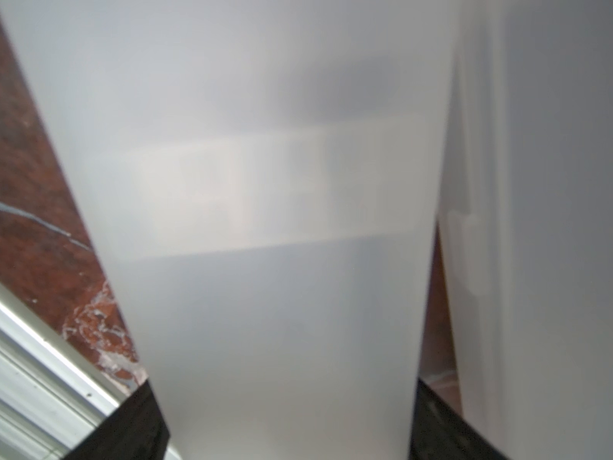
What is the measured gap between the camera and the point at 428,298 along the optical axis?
3.52 inches

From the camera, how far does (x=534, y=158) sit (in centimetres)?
7.5

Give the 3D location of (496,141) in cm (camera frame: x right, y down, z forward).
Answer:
(4.9, -2.1, 7.2)

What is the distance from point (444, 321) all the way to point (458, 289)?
12 mm

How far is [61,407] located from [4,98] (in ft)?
0.354

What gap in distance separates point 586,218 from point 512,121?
0.039m

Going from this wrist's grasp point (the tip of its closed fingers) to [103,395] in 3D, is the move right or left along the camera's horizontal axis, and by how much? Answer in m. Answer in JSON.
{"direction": "left", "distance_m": 0.073}

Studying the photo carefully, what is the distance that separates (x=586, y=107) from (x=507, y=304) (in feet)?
0.184

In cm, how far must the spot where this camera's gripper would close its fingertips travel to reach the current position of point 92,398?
7.8

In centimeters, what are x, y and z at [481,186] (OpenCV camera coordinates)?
(4.8, -1.1, 7.7)

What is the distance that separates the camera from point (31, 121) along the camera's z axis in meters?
0.059

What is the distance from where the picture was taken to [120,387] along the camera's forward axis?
0.095 m

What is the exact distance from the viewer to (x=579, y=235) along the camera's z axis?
0.278 ft

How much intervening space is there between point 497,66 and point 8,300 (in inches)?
6.15

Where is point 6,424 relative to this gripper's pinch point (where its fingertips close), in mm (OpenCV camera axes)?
(-118, 25, 2)

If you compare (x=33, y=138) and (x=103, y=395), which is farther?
(x=103, y=395)

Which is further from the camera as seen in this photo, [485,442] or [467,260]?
[467,260]

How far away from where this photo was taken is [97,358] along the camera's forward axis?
89 mm

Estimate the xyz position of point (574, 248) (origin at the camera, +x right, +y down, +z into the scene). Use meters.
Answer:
(0.081, 0.005, 0.087)

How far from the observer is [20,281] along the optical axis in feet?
0.246

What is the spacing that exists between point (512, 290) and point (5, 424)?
201 mm

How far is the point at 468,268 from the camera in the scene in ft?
0.283

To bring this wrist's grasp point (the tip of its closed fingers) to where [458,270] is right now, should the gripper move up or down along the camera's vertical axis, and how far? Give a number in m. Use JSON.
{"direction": "up", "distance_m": 0.039}

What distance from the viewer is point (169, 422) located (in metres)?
0.064

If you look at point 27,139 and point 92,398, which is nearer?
point 27,139
